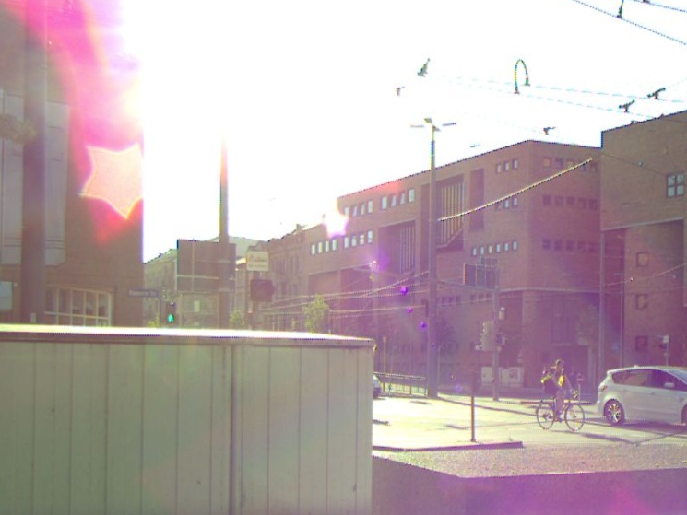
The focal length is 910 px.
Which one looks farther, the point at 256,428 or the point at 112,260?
the point at 112,260

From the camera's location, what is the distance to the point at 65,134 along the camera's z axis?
92.7ft

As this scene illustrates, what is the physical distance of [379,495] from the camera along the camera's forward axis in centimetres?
1071

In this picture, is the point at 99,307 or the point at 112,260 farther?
the point at 99,307

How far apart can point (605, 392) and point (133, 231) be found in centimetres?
1491

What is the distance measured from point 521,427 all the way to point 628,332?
179ft

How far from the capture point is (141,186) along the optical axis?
29044mm

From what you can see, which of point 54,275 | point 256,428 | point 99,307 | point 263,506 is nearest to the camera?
point 263,506

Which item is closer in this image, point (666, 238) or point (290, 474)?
point (290, 474)

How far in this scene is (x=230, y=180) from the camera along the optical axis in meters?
34.4

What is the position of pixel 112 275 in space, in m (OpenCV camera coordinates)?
(-6.85, 0.60, 28.30)

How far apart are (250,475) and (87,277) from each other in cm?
1723

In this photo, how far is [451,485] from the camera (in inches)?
437

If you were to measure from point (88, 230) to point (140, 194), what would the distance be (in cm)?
185

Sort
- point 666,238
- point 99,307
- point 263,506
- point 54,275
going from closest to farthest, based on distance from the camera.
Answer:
point 263,506, point 54,275, point 99,307, point 666,238

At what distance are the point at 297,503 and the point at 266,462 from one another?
12.6ft

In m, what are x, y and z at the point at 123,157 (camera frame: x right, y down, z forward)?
(-6.56, -2.84, 28.78)

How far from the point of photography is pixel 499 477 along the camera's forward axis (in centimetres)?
1184

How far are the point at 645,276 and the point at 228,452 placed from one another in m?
62.4

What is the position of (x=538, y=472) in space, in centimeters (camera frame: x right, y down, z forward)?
(273, 290, 1238)

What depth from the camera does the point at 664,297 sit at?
71054mm

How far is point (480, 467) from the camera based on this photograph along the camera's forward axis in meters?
13.0

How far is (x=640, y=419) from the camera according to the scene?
78.3 ft
